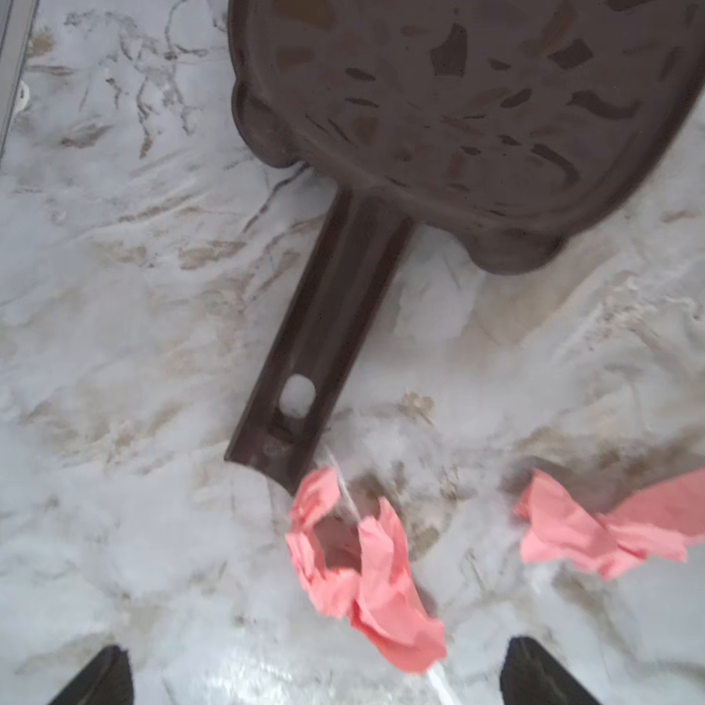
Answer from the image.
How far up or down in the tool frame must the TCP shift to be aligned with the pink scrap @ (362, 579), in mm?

down by 40 mm

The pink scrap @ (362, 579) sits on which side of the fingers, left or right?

right

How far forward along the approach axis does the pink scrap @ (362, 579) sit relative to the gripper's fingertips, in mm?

63 mm

